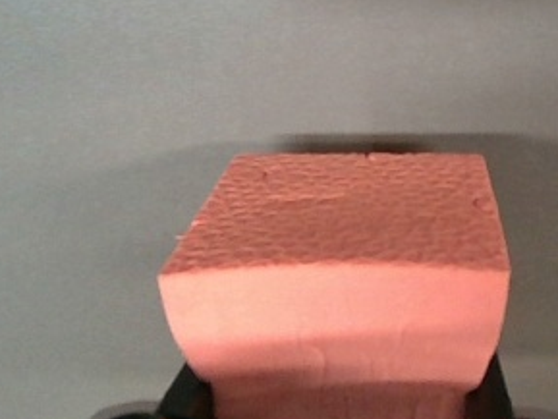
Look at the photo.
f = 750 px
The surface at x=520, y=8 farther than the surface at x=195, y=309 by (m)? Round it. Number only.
0.04
